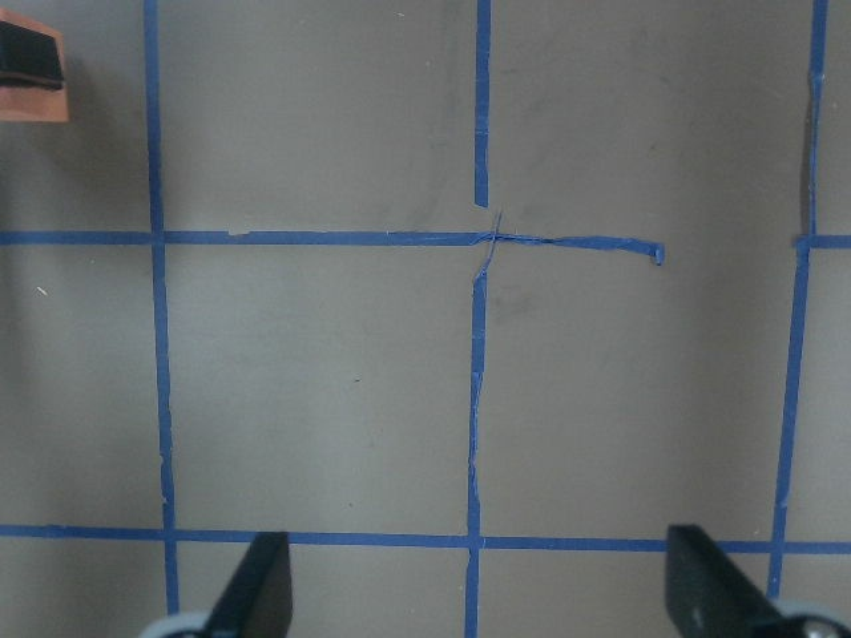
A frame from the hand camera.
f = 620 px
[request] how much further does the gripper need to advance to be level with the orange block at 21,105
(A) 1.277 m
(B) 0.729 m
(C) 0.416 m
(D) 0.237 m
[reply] D
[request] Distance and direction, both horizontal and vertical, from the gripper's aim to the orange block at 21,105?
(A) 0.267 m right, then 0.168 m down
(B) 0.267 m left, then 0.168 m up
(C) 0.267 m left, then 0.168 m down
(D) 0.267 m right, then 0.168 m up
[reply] B
